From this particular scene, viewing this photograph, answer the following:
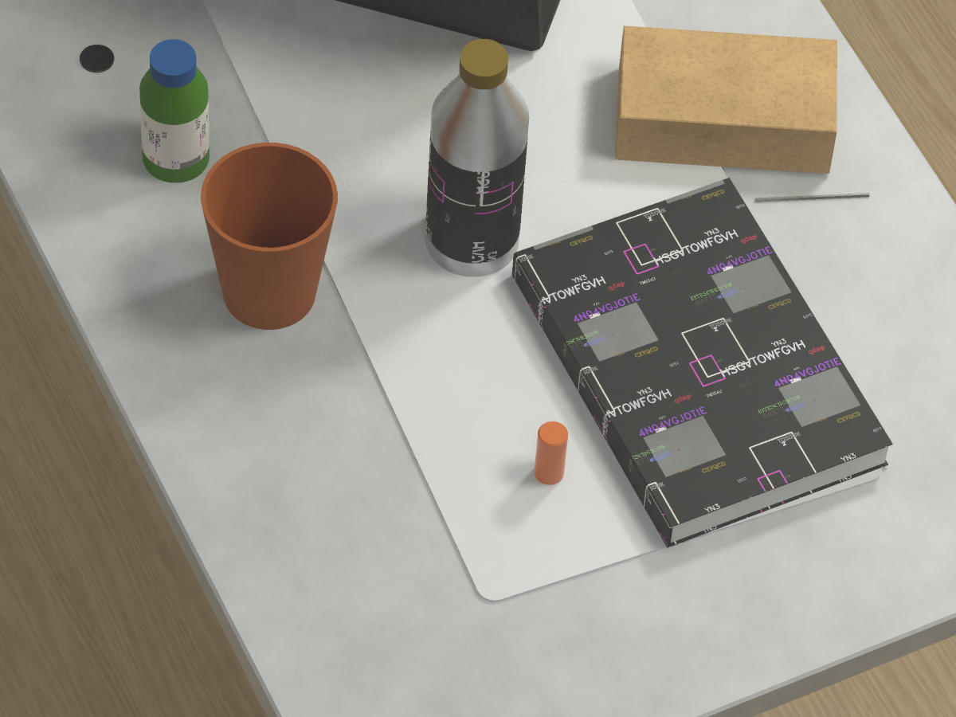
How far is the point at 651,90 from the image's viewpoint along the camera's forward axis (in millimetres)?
2759

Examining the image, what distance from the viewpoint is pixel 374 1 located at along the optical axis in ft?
9.29

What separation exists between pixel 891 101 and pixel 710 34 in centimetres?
89.6

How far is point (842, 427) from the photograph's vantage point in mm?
2638

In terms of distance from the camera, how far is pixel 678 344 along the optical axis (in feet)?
8.76

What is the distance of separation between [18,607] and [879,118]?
0.89 meters

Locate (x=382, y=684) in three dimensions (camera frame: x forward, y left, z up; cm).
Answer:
(254.8, 5.8, -19.9)

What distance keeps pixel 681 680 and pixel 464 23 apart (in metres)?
0.52

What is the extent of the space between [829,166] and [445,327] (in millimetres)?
287

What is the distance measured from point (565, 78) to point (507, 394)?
0.26 m

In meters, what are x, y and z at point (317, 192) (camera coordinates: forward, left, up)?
(2.661, 0.102, 0.106)

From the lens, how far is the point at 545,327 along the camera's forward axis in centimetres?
269.5

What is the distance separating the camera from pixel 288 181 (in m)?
2.67

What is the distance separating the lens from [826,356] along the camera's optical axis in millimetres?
2668

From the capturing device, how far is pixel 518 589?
258.8cm

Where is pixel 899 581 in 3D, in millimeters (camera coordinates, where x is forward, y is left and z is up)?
(2605, -262, -139)

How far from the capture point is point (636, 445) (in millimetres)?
2623

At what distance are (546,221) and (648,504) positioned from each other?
23.5cm
